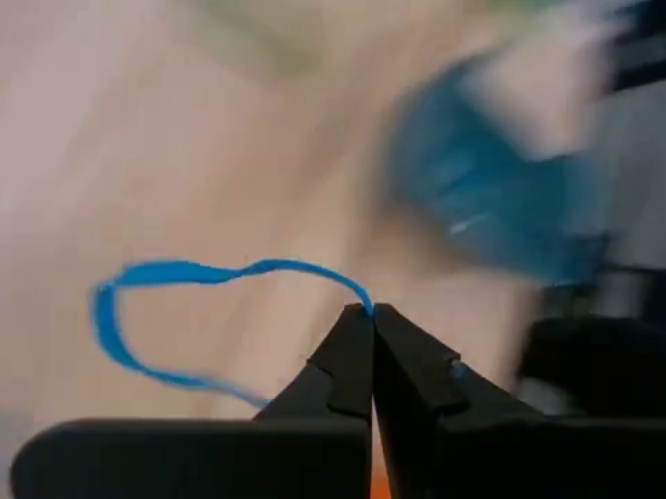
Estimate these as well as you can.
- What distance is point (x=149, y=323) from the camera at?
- 21.5 centimeters
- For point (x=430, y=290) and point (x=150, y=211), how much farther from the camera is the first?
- 10.5 centimeters
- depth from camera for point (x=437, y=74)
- 32.2 centimeters
